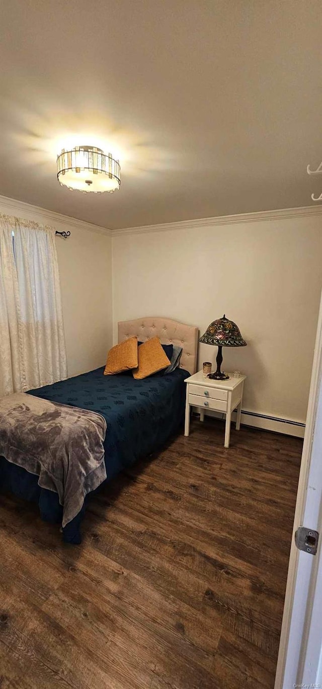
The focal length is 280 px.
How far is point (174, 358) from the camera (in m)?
3.355
